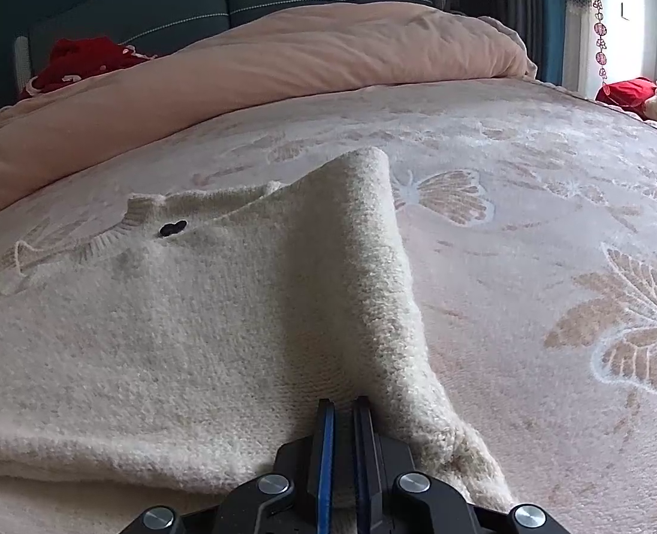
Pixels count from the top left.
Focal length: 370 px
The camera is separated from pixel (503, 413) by 4.3 inches.
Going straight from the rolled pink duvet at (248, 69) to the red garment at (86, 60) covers 26.1 inches.
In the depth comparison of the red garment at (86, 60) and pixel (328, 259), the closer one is pixel (328, 259).
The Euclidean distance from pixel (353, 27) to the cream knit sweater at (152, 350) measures 39.3 inches.
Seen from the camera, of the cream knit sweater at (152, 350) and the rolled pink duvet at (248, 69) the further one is the rolled pink duvet.
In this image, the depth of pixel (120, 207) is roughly 11.1 inches.
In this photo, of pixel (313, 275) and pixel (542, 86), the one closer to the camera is pixel (313, 275).
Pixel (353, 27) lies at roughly 33.4 inches from the camera.
